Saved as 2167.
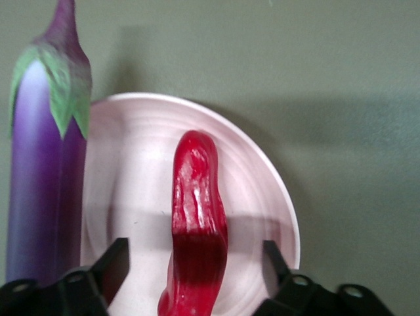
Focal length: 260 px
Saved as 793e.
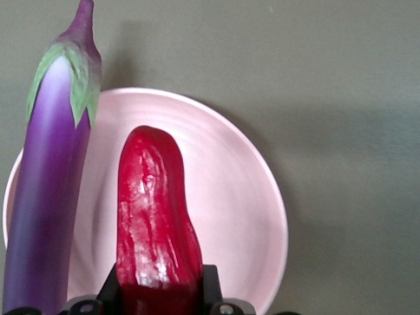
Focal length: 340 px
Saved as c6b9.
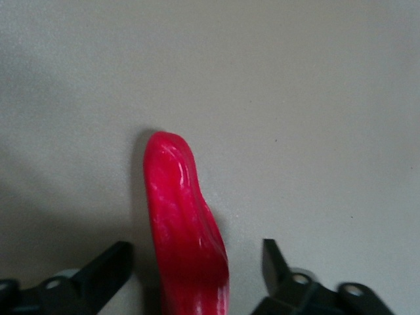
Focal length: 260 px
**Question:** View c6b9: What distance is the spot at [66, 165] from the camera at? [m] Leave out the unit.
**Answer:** 0.124

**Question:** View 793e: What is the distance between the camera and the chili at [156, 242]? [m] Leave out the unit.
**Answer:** 0.125

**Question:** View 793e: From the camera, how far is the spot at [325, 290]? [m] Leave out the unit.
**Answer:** 0.247

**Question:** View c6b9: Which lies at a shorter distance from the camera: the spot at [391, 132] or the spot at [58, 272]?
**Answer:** spot at [58, 272]

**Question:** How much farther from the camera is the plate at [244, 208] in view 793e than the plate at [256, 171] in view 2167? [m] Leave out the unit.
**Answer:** 0.074

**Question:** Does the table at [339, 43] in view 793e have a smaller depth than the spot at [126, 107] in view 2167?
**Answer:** No.

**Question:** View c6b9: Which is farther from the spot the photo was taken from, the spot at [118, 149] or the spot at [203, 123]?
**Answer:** spot at [203, 123]

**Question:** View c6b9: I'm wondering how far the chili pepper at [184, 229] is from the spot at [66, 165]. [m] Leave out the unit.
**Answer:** 0.066

